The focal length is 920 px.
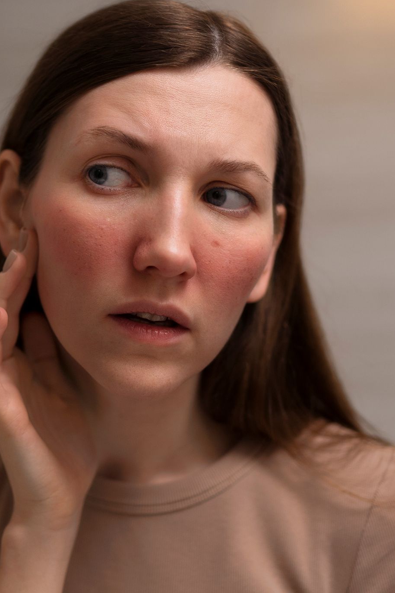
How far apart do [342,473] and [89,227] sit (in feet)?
0.98

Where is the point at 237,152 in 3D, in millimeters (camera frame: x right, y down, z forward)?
(29, -107, 717)

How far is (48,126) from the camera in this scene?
0.76 meters

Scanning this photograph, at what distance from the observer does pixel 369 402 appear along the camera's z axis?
142 centimetres

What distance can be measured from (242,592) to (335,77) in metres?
0.93

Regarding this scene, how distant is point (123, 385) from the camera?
0.68 metres

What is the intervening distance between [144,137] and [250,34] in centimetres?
16

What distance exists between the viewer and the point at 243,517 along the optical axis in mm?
768

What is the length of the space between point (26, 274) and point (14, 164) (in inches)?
4.1

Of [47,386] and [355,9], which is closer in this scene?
[47,386]

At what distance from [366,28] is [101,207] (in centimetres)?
86

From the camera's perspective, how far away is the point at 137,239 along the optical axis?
0.68 meters

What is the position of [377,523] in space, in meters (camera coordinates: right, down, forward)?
(0.14, 0.18, 0.74)

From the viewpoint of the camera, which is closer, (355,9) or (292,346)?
(292,346)

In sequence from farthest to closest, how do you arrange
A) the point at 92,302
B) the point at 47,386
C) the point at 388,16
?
the point at 388,16 → the point at 47,386 → the point at 92,302

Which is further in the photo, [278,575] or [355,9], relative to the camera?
[355,9]

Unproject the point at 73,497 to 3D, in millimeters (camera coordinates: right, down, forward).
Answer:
(-100, 162, 727)

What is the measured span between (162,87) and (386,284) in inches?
30.1

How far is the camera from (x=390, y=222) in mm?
1404

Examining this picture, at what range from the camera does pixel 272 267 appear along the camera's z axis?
854 millimetres

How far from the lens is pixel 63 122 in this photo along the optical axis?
74 centimetres

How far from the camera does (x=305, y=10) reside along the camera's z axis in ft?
4.84

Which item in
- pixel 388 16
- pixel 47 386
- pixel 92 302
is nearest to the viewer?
pixel 92 302
